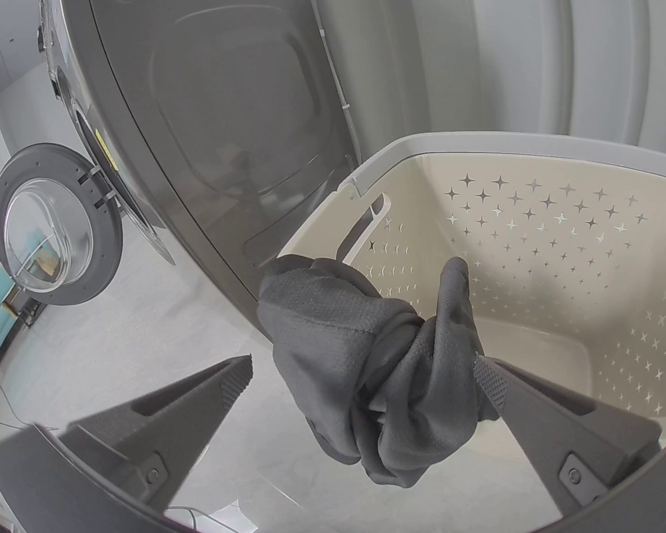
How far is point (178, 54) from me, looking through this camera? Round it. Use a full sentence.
Along the camera's viewing axis, point (178, 54) is 0.18 m out.
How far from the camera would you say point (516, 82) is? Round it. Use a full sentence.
Point (516, 82) is at a depth of 0.32 m.
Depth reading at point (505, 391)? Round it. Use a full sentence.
The camera depth at point (505, 391) is 0.07 m.
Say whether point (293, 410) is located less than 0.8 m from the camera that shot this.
Yes
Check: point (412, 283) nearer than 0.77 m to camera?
Yes
